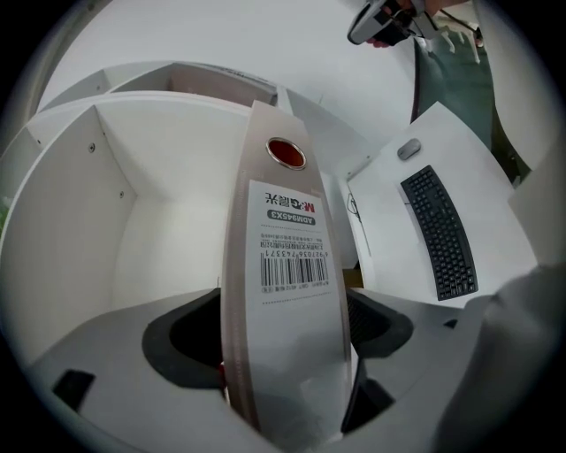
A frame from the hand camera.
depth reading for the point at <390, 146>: 45.7 centimetres
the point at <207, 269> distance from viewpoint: 24.5 centimetres
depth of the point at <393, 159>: 45.0 centimetres
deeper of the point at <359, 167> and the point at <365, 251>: The point at <359, 167>
